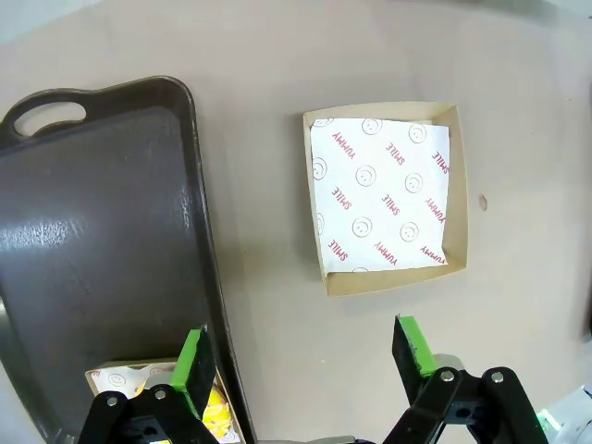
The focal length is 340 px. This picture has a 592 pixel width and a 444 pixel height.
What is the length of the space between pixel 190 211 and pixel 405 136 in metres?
0.191

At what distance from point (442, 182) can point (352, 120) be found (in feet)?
0.325

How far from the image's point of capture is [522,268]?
30.9 centimetres

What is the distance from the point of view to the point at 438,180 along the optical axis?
27.9 cm

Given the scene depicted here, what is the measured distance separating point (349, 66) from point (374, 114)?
4.7cm

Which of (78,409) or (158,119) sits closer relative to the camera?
(158,119)

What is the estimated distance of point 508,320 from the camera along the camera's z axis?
0.319 m

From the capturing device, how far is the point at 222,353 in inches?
11.21

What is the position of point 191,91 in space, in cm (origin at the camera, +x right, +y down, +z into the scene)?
(-8.5, -11.1, 25.0)

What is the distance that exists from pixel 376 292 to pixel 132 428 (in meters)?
0.224

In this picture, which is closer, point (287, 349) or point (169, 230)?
point (169, 230)

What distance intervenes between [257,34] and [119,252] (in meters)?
0.219

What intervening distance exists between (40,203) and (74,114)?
0.293 feet

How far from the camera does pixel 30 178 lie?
0.244 metres

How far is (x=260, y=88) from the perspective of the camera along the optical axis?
255mm

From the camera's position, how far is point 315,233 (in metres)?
0.262

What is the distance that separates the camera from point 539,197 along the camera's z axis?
0.296m

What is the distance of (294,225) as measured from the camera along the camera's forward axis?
0.276 meters

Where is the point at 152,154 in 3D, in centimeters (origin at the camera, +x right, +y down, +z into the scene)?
(-11.7, -5.9, 25.2)

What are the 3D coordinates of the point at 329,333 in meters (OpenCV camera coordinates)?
(0.031, 0.098, 0.297)

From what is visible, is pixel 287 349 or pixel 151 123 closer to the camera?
pixel 151 123
